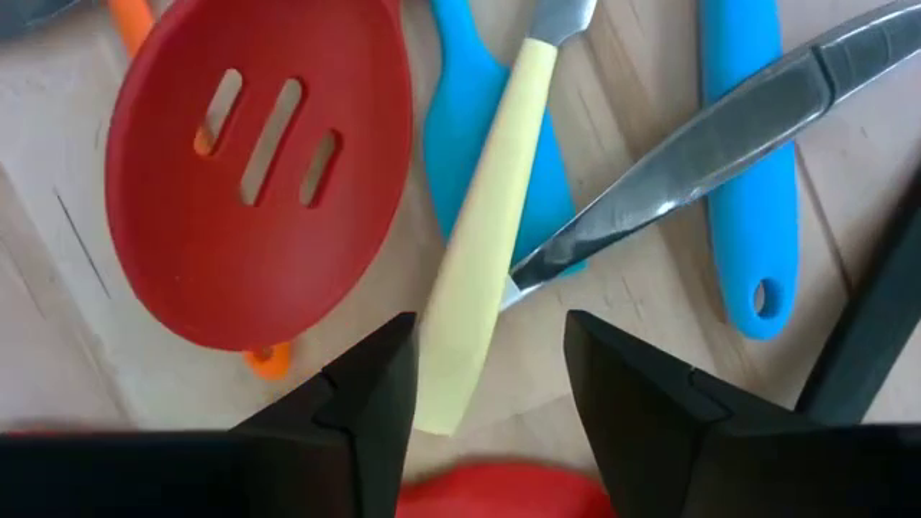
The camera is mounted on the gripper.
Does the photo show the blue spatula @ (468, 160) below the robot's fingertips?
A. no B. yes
A
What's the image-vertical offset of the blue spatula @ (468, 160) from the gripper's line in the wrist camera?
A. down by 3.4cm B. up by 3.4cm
B
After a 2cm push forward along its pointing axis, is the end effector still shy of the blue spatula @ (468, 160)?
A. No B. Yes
B
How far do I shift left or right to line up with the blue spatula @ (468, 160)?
left by 0.8cm
